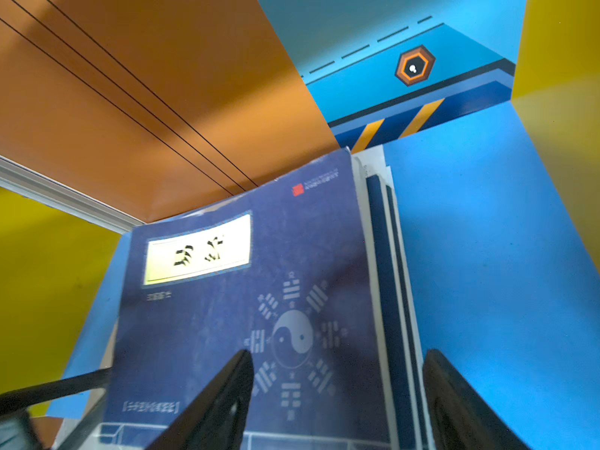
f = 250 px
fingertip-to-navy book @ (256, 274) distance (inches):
2.8
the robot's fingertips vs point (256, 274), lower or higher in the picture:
lower
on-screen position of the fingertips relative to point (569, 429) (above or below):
above
